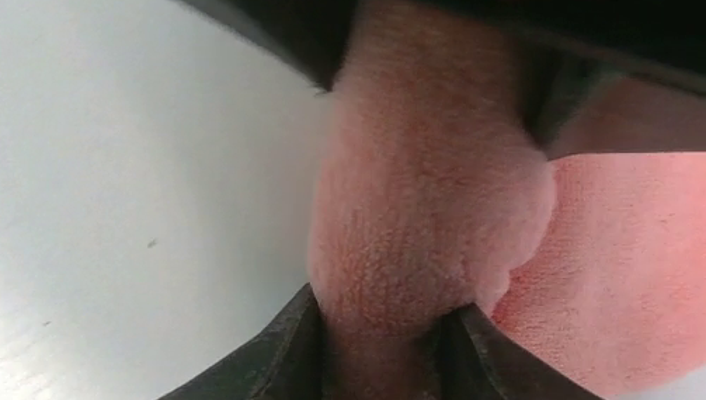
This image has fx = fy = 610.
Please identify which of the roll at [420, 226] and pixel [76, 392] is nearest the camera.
roll at [420, 226]
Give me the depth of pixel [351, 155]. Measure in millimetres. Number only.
114
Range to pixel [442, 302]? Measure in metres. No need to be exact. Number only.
0.12
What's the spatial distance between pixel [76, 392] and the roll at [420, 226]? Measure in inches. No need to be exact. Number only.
3
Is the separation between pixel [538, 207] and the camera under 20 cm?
Yep
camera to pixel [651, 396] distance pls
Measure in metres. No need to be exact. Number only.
0.20
